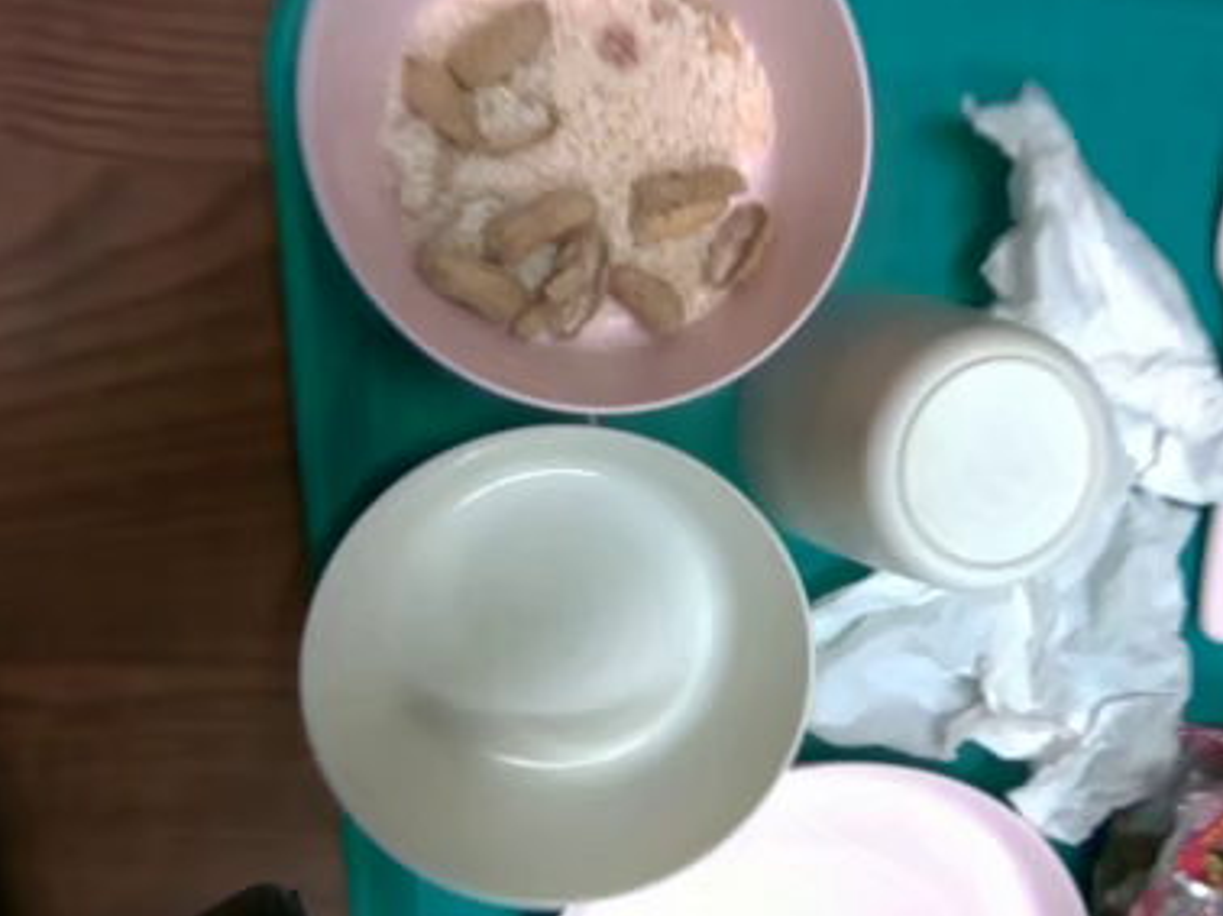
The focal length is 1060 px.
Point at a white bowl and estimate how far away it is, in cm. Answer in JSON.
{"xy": [558, 648], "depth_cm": 29.0}
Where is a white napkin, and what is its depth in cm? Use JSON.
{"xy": [1033, 668], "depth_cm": 30.9}
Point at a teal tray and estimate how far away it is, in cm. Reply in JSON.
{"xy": [1163, 59], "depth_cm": 29.0}
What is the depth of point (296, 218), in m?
0.24
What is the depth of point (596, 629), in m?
0.29
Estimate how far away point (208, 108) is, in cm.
24.7
